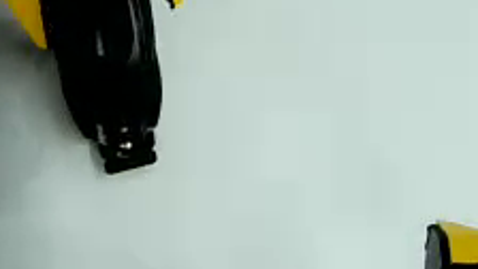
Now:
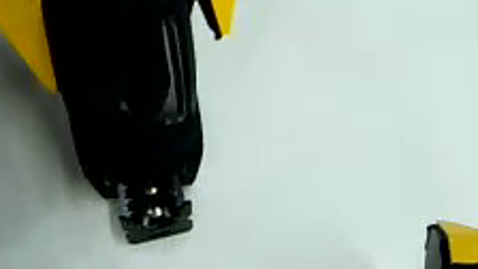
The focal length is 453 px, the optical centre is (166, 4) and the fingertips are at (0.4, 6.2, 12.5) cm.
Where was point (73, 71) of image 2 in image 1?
[60, 30]
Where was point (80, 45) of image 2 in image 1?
[65, 10]
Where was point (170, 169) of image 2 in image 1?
[138, 112]
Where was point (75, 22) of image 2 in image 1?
out of view
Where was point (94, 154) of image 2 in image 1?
[77, 95]
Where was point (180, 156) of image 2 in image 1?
[145, 100]
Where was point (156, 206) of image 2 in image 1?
[127, 141]
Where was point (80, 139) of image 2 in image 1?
[66, 84]
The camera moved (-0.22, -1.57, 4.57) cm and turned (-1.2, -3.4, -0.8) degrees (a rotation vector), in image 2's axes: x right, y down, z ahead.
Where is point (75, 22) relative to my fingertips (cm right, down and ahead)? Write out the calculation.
Same point in image 1: out of view, so can't triangulate
Depth ≈ 13.2 cm
Right of the camera = (x - centre x) * depth / focal length = (75 - 166) * 13.2 / 453 = -2.7 cm
Down from the camera = (y - centre y) * depth / focal length = (22 - 4) * 13.2 / 453 = 0.5 cm
Offset = (right, down, depth) - fingertips = (-2.7, 0.5, 13.2) - (0.4, 6.2, 12.5) = (-3.1, -5.7, 0.7) cm
Between the fingers? no
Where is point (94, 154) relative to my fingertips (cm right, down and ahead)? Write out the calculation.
Same point in image 1: (77, 95)
Lens distortion: small
Corrected for the turn = (77, 95) rotated by (1.2, 3.4, 0.8) degrees = (104, 83)
Parallax in y = 83 - 154 = -71 px
Pixels from centre = 83 - 4 = 79 px
Depth = (focal length * move down - pixels from centre * move ahead) / parallax = (453 * (-1.57) - 79 * 4.57) / (-71) = (-711.21 - 361.03) / (-71) = -1072.24 / (-71) = 15.1 cm
Right of the camera ≈ -2.5 cm
Down from the camera ≈ 5.3 cm
Offset = (right, down, depth) - fingertips = (-2.5, 5.3, 15.1) - (0.4, 6.2, 12.5) = (-2.9, -0.9, 2.6) cm
Between the fingers? no
